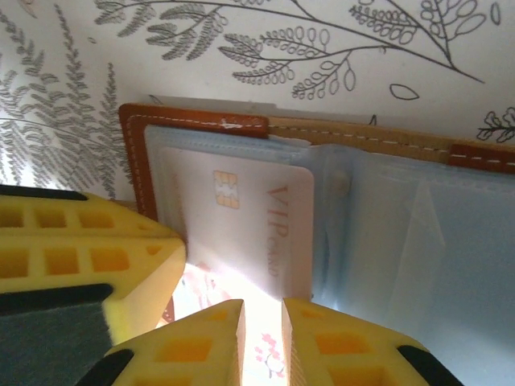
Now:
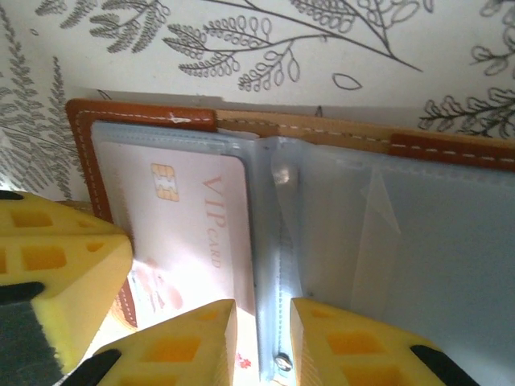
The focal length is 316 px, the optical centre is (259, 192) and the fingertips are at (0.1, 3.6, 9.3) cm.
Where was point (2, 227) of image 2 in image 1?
[71, 228]
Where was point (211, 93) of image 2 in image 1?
[263, 100]
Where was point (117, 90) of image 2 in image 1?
[169, 95]
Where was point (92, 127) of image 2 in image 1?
[145, 131]
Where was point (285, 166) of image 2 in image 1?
[336, 173]
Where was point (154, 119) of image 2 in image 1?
[205, 124]
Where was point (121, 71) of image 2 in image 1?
[174, 77]
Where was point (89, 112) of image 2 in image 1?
[141, 116]
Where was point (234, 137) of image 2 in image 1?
[288, 144]
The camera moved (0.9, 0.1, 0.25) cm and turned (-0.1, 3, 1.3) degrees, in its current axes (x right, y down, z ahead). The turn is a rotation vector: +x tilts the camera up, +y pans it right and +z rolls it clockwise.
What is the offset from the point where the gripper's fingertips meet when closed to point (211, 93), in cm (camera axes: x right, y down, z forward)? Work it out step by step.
Match in image 1: (263, 100)
Lens distortion: small
Corrected for the turn = (263, 100) rotated by (0.1, -3, -1.3) degrees = (244, 99)
Disparity in x = 244 − 211 = 33 px
Pixels from centre = 244 − 259 = -15 px
Depth = (focal length × move right − pixels from centre × move ahead) / disparity = (316 × 0.9 − (-15) × 0.25) / 33 = (284.4 − (-3.75)) / 33 = 288.15 / 33 = 8.7 cm
Right of the camera = (x − centre x) × depth / focal length = (211 − 259) × 8.7 / 316 = -1.3 cm
Down from the camera = (y − centre y) × depth / focal length = (93 − 192) × 8.7 / 316 = -2.7 cm
From the fingertips = (right, down, depth) − fingertips = (-1.3, -2.7, 8.7) − (0.1, 3.6, 9.3) = (-1.4, -6.3, -0.6) cm
Is that point where the fingertips would close? no
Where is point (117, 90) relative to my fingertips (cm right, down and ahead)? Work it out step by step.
Match in image 1: (169, 95)
Lens distortion: small
Corrected for the turn = (169, 95) rotated by (0.1, -3, -1.3) degrees = (149, 95)
Disparity in x = 149 − 117 = 32 px
Pixels from centre = 149 − 259 = -110 px
Depth = (focal length × move right − pixels from centre × move ahead) / disparity = (316 × 0.9 − (-110) × 0.25) / 32 = (284.4 − (-27.5)) / 32 = 311.9 / 32 = 9.7 cm
Right of the camera = (x − centre x) × depth / focal length = (117 − 259) × 9.7 / 316 = -4.4 cm
Down from the camera = (y − centre y) × depth / focal length = (90 − 192) × 9.7 / 316 = -3.1 cm
From the fingertips = (right, down, depth) − fingertips = (-4.4, -3.1, 9.7) − (0.1, 3.6, 9.3) = (-4.5, -6.7, 0.4) cm
Is that point where the fingertips would close? no
